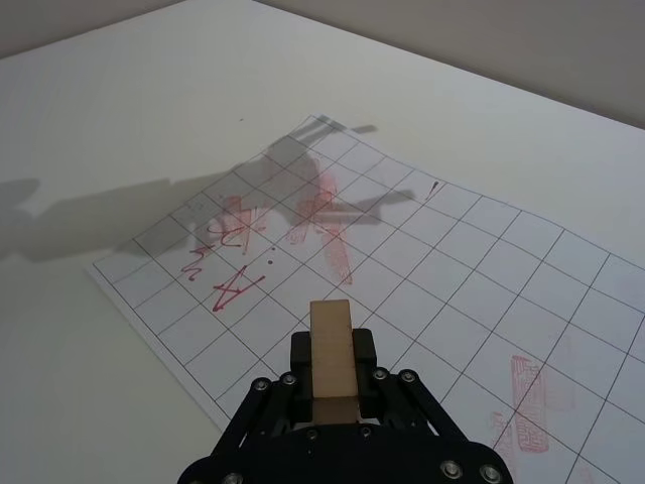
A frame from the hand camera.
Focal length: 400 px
range to the spot at pixel (293, 18): 19.4 inches
closer to viewer the spot at pixel (380, 104) vs the spot at pixel (107, 341): the spot at pixel (107, 341)
depth reading for the spot at pixel (234, 74): 16.7 inches
the spot at pixel (304, 133) / the spot at pixel (380, 104) distance: 2.9 inches
